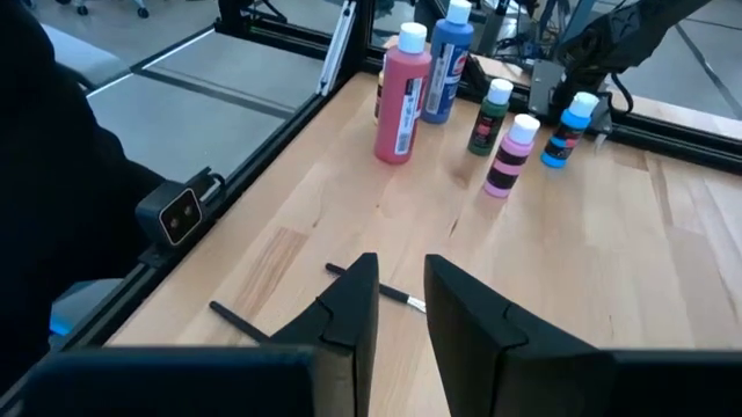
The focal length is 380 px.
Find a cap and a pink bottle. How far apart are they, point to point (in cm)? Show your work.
Cap: at (524, 129), depth ≈ 39.8 cm
Pink bottle: at (408, 58), depth ≈ 39.4 cm
Offset across the image ≈ 14.3 cm
Depth offset = 39.8 − 39.4 = 0.4 cm
Straight-line distance = √(offset across the image² + depth offset²) = √(14.3² + 0.4²) = 14.3 cm
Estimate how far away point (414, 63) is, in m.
0.393
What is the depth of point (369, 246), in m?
0.388
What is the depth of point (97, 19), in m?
2.615
